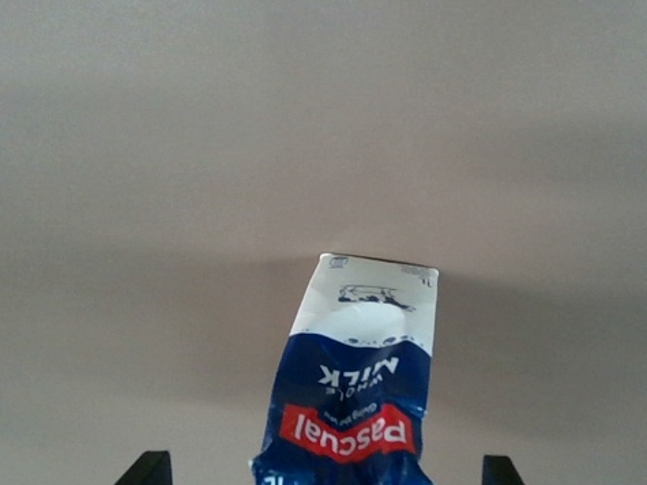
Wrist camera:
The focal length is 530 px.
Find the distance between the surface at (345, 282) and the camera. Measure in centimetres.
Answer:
28.2 cm.
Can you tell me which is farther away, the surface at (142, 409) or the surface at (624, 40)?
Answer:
The surface at (142, 409).
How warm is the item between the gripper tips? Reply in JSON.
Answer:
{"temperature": null, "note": "can't tell from the photo"}
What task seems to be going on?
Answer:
The gripper seems to be lined up to grasp the object between its fingers.
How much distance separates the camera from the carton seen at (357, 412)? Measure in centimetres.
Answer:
18.9 cm.
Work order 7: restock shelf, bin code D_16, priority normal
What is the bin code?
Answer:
The bin code is D_16.
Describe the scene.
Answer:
A blue and white Pascual whole milk carton appears upside down against a plain greyish-beige surface. Two dark gripper tips show at the bottom edge, one on each side of the carton. The rest of the view is empty apart from soft shadows.
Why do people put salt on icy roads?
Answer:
Salt lowers the freezing point of water, which helps the ice melt.
